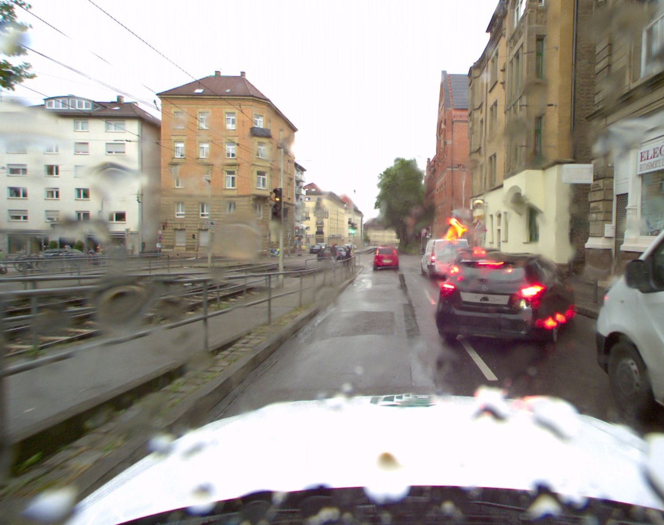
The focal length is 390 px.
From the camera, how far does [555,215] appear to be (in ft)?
48.3

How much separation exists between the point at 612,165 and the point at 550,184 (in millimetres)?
4563

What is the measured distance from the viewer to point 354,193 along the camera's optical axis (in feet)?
91.1

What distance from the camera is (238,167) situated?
1990 inches

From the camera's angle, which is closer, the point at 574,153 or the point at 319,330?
the point at 319,330

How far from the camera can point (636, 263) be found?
286 centimetres

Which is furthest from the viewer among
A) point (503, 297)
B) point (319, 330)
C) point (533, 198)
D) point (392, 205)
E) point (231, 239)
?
point (392, 205)

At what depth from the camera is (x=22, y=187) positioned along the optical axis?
181 ft

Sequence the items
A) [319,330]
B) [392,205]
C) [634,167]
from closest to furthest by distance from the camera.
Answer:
[319,330]
[634,167]
[392,205]

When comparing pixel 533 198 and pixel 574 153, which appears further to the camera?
pixel 533 198

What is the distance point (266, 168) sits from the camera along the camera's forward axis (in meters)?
50.5

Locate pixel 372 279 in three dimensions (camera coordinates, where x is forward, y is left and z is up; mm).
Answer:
(17935, -1936, -785)

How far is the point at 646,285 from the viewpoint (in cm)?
290

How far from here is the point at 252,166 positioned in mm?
50010

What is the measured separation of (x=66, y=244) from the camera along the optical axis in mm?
55068

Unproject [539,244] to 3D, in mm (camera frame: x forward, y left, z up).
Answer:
(16706, -9518, 789)

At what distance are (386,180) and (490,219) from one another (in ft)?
178

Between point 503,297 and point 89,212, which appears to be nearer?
point 503,297

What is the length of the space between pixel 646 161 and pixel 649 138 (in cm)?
61

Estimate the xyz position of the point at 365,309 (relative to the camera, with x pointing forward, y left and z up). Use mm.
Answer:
(9313, -848, -1094)

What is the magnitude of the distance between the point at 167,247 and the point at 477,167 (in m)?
39.2

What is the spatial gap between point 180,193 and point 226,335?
163 ft

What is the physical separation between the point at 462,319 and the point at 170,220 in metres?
51.7
